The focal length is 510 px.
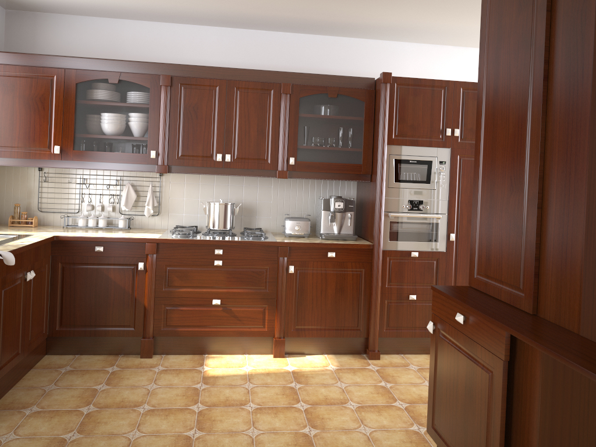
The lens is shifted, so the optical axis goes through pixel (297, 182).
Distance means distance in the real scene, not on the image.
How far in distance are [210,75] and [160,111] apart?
438mm

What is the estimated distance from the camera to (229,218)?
3.78m

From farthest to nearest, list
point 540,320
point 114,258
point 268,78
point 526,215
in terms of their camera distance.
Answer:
point 268,78 → point 114,258 → point 526,215 → point 540,320

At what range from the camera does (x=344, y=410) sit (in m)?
2.82

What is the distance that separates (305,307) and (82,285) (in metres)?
1.53

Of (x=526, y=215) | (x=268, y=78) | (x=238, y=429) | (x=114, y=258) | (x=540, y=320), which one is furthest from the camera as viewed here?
(x=268, y=78)

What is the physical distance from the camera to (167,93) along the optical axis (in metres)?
3.60

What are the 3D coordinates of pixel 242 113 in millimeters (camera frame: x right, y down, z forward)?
(-399, -497, 3695)

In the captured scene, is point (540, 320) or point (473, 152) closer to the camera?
point (540, 320)

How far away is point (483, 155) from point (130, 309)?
2511 millimetres

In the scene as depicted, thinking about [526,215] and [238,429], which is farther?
[238,429]

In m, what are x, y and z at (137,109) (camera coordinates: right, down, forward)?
(-1.13, -0.51, 3.60)

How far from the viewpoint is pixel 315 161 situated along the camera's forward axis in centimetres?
377

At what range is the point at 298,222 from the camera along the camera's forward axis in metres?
3.87

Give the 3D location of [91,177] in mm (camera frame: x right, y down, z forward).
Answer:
(-1610, -40, 4004)

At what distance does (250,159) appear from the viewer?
146 inches

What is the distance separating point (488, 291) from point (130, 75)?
8.89 ft

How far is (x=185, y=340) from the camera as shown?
357cm

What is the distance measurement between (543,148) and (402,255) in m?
2.00

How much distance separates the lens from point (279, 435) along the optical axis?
251 centimetres

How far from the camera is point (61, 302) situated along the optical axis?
3442mm

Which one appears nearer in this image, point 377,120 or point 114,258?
point 114,258

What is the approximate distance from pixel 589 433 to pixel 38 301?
3003 millimetres
